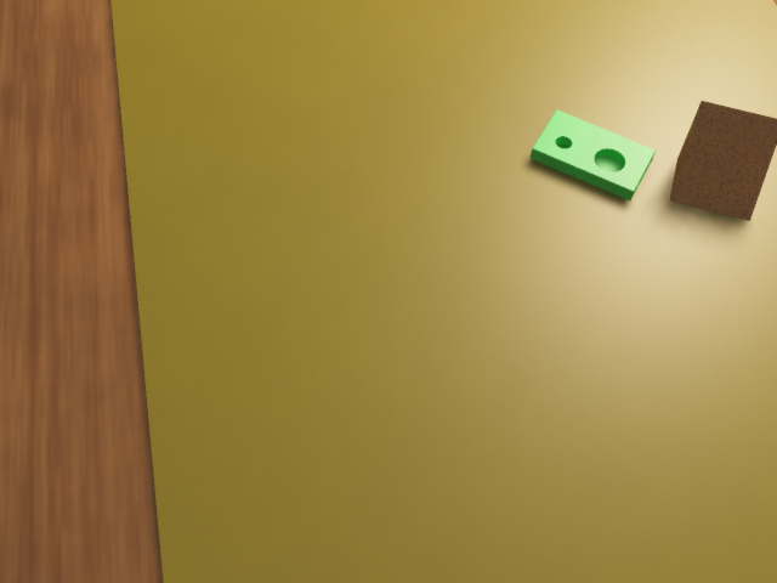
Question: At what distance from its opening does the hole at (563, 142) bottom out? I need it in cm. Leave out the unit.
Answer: 0.7

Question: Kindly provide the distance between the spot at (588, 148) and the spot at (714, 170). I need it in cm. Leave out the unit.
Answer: 7.4

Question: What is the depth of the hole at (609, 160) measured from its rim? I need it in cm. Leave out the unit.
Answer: 0.7

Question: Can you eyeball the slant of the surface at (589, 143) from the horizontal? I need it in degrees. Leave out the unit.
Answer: 0

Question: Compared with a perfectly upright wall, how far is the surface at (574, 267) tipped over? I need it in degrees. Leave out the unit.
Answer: 90

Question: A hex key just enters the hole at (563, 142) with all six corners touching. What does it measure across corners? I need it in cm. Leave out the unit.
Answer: 1.0

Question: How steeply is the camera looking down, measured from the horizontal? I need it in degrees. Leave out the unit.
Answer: 56

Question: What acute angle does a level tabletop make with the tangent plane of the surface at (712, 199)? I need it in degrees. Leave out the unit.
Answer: 55

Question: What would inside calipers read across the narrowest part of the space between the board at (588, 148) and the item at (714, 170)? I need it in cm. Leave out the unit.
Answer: 1.4

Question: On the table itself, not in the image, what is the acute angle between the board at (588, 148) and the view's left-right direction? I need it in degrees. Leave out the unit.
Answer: 28

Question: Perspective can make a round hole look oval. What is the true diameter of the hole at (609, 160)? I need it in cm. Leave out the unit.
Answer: 1.9

